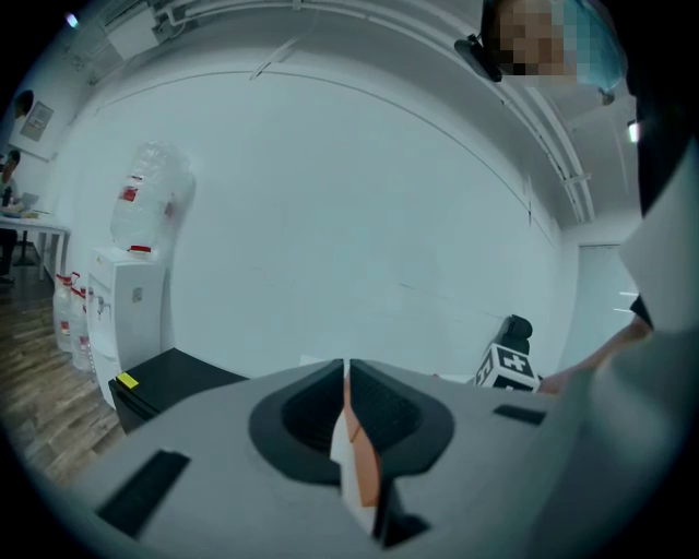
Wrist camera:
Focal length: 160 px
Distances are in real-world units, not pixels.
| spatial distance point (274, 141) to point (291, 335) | 92.9 centimeters |
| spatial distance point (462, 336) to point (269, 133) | 158.1 centimeters |
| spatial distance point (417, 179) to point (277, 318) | 99.4 centimeters |
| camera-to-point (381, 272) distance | 75.9 centimeters |
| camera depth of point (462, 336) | 89.0 centimeters |
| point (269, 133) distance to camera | 61.0 centimeters |
